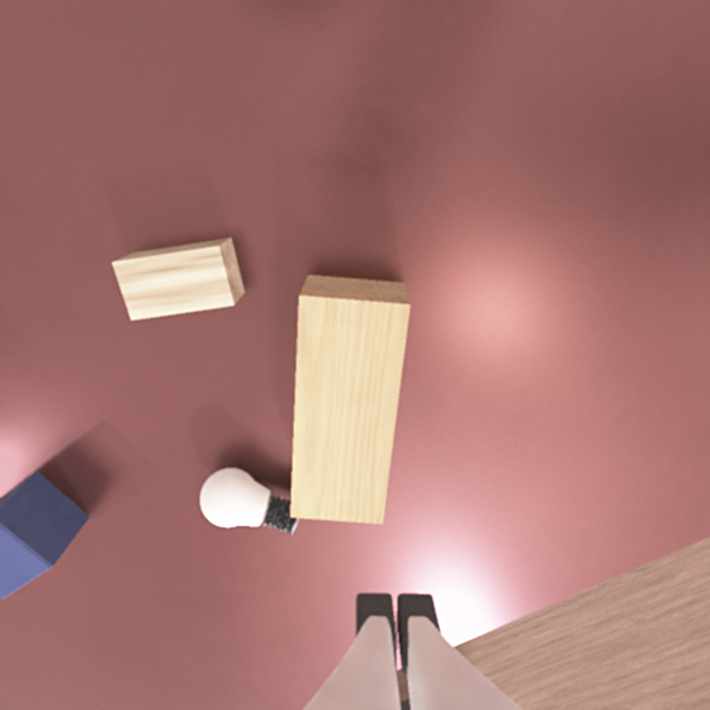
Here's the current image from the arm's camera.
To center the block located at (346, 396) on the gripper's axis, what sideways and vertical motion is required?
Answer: Left 0.5in, up 1.0in
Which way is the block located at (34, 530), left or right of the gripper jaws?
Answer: Left
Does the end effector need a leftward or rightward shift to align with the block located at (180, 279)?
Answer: Left
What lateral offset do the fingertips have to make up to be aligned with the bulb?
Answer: Left 2.4in
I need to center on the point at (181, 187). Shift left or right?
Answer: Left
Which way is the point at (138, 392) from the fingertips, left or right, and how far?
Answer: Left 4.4in
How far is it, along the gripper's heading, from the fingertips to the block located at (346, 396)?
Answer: About 3.5in
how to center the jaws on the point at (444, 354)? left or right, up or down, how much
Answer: Right 1.2in, up 1.5in
